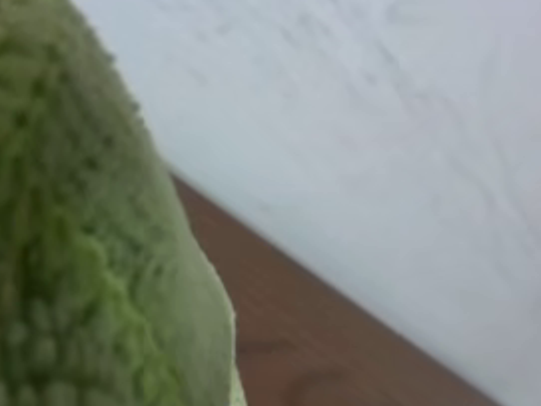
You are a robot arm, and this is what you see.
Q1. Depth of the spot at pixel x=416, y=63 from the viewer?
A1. 37.0 centimeters

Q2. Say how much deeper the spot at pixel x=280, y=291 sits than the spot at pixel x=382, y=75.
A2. 13.4 centimeters

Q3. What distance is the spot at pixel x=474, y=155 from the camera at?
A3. 44.0 centimeters

